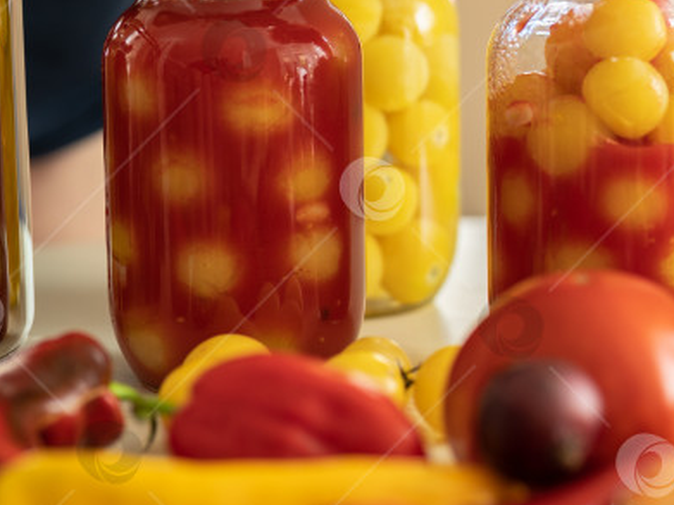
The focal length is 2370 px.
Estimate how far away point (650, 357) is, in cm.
87.9
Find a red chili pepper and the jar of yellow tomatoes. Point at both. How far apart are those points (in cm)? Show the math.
Red chili pepper: pixel (287, 412), depth ≈ 87.7 cm
Jar of yellow tomatoes: pixel (619, 124), depth ≈ 103.3 cm
Gap across the image ≈ 16.9 cm
Depth gap = 103.3 − 87.7 = 15.6 cm
Distance = √(gap across the image² + depth gap²) = √(16.9² + 15.6²) = 23.0 cm
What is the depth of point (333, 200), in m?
1.056
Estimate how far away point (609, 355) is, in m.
0.881
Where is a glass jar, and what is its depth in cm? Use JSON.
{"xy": [230, 154], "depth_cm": 103.1}
